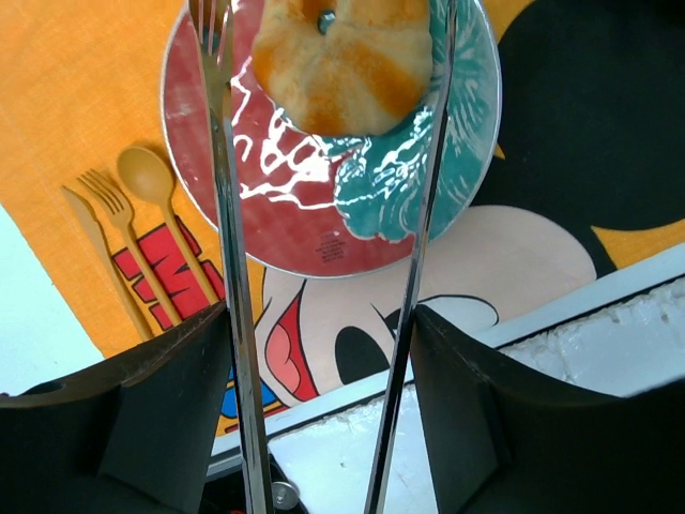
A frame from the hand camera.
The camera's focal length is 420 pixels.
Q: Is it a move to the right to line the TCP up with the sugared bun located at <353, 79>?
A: Yes
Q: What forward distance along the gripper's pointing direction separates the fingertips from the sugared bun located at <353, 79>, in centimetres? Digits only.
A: 13.9
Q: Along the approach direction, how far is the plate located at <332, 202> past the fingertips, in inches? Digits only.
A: 5.2
